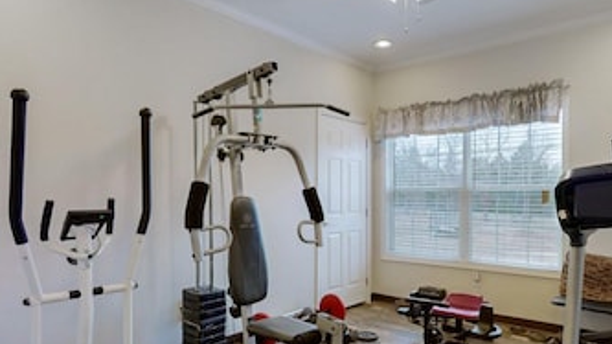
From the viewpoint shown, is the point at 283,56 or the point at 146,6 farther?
the point at 283,56

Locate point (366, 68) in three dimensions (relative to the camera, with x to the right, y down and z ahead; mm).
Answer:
(720, -1185, 5185)

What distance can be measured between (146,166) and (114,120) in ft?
3.05

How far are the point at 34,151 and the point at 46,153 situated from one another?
0.23 feet

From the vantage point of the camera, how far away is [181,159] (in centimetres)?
335

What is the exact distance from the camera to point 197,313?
293 centimetres

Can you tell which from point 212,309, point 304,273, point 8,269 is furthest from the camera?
point 304,273

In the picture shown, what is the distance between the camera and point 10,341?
2496 millimetres

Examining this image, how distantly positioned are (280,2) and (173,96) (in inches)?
45.4

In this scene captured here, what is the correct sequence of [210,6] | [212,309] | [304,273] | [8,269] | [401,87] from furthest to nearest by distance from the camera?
1. [401,87]
2. [304,273]
3. [210,6]
4. [212,309]
5. [8,269]

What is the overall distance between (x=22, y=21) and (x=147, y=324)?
2072mm

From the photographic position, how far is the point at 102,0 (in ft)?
9.88

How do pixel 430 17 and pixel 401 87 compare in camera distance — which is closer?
pixel 430 17

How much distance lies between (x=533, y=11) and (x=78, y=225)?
3745 mm

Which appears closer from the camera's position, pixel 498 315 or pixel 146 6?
pixel 146 6

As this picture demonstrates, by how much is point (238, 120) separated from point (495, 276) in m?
2.89

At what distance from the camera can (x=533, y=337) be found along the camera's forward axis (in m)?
3.72

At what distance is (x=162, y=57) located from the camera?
3301 mm

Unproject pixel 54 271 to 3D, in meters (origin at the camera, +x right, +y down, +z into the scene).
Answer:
(-1.52, 0.61, 2.69)

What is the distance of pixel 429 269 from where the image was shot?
471cm

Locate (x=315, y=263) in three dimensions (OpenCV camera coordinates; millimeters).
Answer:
(101, 939, 4377)

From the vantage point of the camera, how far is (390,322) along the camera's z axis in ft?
14.0

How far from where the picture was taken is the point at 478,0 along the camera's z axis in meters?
3.51
